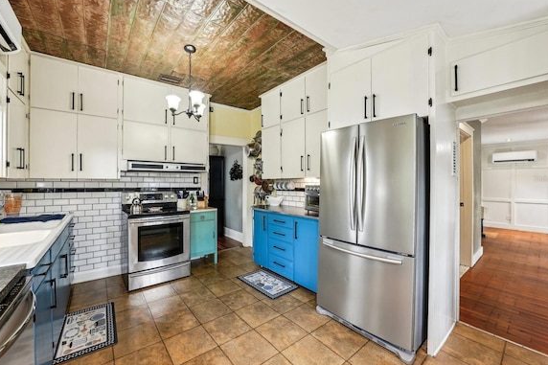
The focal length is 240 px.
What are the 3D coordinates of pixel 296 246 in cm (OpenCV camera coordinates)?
(27, 80, 306)

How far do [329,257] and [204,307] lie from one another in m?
1.41

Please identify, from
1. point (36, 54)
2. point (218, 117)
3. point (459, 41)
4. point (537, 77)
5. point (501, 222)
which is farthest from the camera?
point (501, 222)

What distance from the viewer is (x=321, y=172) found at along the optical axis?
2.49m

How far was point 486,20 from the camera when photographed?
1843 mm

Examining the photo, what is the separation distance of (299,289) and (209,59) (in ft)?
9.89

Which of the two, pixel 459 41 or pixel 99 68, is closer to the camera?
pixel 459 41

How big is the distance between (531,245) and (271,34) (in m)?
6.74

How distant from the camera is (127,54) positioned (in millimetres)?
2697

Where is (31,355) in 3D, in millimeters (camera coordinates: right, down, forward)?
(-1165, 830, 1113)

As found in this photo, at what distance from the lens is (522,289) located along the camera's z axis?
10.5ft

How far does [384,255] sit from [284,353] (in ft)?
3.66

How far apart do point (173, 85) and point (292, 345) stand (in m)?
3.63

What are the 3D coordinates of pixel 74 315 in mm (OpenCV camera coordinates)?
(-1982, 1317, 2316)

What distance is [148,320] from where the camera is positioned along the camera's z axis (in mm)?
2305

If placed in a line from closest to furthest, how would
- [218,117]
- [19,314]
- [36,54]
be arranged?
[19,314] → [36,54] → [218,117]

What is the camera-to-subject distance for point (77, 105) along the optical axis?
2.83 meters

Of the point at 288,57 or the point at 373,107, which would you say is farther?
the point at 288,57

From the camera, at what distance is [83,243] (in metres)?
3.12

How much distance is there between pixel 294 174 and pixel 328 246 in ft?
4.54

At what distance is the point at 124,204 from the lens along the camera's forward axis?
3.36m

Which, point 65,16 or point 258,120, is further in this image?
point 258,120

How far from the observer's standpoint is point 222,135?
4.45 m
